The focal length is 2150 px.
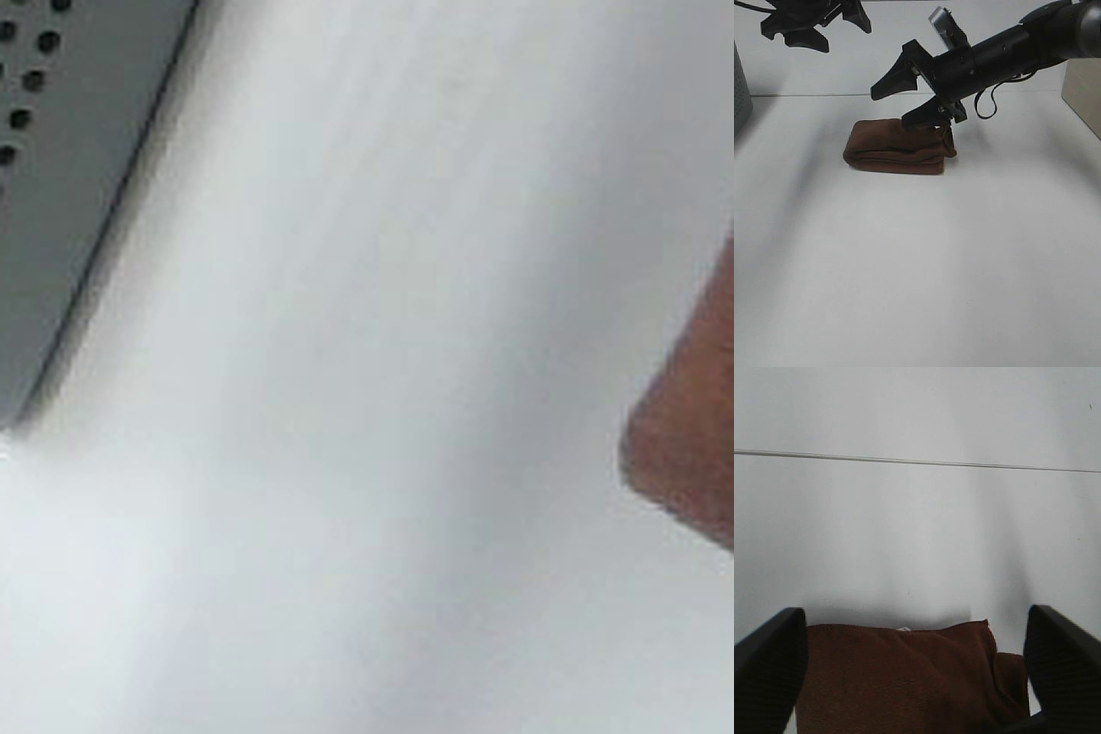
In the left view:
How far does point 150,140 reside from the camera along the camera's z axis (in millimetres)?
365

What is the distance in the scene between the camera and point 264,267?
326mm

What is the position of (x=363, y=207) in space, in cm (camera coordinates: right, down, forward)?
(0.0, -2.2, 30.3)

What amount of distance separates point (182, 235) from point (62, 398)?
2.13 inches

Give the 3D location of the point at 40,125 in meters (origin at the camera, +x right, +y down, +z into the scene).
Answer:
(-0.052, -0.039, 0.349)

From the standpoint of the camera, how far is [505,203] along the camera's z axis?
0.895 ft

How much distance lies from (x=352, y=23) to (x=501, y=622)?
0.299 ft

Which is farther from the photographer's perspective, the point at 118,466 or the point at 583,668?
the point at 118,466

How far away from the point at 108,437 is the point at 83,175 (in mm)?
45

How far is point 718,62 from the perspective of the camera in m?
0.240

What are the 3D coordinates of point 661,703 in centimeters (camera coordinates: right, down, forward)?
(3.3, 3.8, 24.1)

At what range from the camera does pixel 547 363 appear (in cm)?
26.3

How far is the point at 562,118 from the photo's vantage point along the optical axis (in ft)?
0.864

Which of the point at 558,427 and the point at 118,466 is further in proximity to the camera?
the point at 118,466

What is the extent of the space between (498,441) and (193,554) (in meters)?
0.086

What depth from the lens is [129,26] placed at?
1.127ft

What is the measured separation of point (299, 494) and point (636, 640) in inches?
3.15

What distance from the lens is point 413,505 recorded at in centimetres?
28.7

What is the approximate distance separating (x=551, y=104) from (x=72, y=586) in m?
0.155

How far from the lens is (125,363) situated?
0.367m
